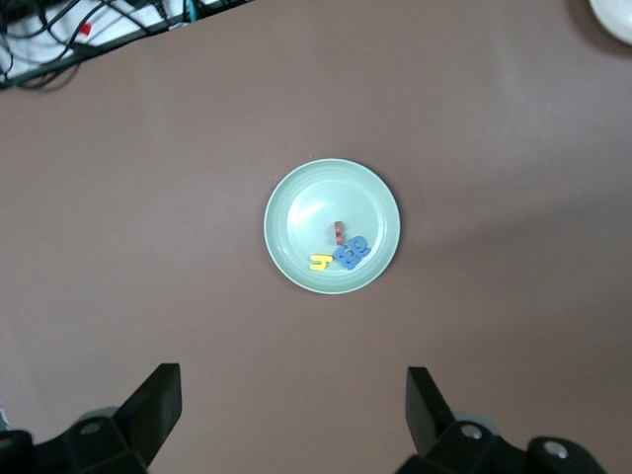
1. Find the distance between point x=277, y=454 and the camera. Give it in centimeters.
Maybe 64.0cm.
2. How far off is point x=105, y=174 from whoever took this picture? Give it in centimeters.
I'd say 61.4cm.
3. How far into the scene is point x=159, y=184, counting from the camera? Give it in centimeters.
Roughly 60.7cm from the viewpoint.
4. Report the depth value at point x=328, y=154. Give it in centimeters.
I'd estimate 57.6cm.
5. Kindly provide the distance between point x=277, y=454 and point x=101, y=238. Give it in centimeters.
I get 46.5cm.
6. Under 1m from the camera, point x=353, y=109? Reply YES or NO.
YES
